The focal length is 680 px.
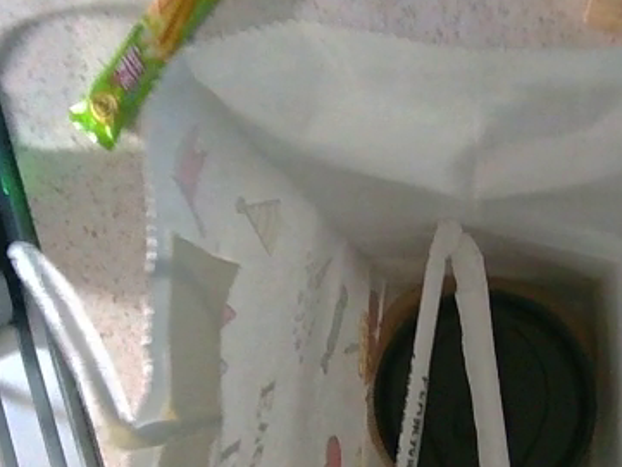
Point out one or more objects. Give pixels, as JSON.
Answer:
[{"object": "white handle strip", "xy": [416, 405]}]

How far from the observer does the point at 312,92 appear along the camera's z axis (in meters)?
0.14

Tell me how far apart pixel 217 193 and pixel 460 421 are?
0.15 meters

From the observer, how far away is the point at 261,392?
206 millimetres

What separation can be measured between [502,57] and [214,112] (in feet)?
0.19

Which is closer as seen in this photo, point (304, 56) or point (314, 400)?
point (304, 56)

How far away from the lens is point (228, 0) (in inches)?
17.48

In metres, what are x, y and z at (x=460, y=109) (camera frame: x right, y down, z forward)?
(0.030, -0.025, 0.135)

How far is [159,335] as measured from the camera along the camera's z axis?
124 millimetres

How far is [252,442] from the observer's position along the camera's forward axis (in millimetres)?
204

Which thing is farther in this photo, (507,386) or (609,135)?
(507,386)

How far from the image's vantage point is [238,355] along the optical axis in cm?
18.3

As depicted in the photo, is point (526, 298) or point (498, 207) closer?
point (498, 207)

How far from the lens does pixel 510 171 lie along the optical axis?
151mm

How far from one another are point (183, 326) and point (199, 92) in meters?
0.05

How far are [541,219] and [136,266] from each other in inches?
11.40

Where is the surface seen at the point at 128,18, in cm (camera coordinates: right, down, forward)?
(-11.8, -13.9, 45.8)

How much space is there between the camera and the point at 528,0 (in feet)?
1.31
